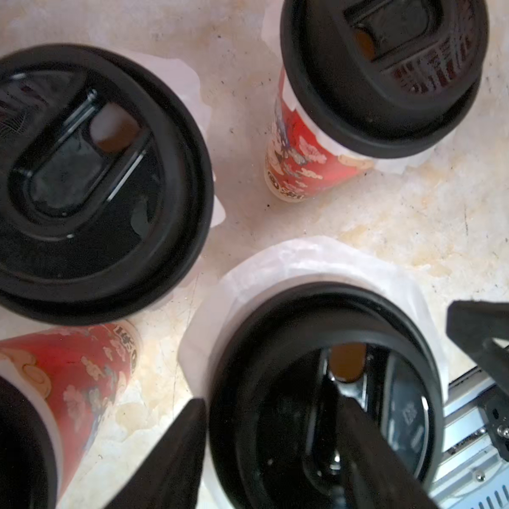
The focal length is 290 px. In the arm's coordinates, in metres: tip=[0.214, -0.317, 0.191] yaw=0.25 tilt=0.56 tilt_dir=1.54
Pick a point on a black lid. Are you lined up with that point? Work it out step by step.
Black lid: pixel (71, 207)
Spot straight below the gripper: (269, 413)
Error right in the image ≈ -0.062 m
Error up in the image ≈ 0.063 m
Image right, in the arm's axes = (cos(yaw), sin(yaw)) = (cos(0.25), sin(0.25)) = (0.969, 0.247)
Image up, in the arm's axes = (-sin(yaw), cos(yaw)) = (-0.247, 0.969)
Move = error right × image right + error up × image up = -0.062 × (0.969, 0.247) + 0.063 × (-0.247, 0.969) = (-0.076, 0.046) m
Goal = tip + move = (0.214, -0.317) + (-0.076, 0.046) = (0.138, -0.271) m
Distance to move = √((-0.076)² + 0.046²) = 0.089 m
Lined up (within 0.02 m)? 0.089 ≥ 0.02, so no
